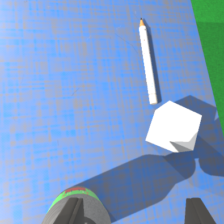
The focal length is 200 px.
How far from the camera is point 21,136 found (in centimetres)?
22.3

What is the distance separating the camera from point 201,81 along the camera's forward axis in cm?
27.9

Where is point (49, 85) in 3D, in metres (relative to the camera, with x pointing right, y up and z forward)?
(-0.070, 0.029, 0.241)

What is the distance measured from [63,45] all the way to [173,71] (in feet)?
0.480

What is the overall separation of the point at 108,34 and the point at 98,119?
0.380ft

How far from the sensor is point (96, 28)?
270mm

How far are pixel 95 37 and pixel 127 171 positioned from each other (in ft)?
0.561

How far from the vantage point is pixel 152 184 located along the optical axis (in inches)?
9.15

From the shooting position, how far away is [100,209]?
146mm

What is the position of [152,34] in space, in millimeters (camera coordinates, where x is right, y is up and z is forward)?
(57, 109, 284)

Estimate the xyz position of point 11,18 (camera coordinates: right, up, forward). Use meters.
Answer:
(-0.115, 0.109, 0.253)

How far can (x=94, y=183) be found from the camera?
22.2cm

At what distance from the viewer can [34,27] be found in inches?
10.06

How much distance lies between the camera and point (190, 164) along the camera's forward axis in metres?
0.246

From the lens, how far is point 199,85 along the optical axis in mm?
277
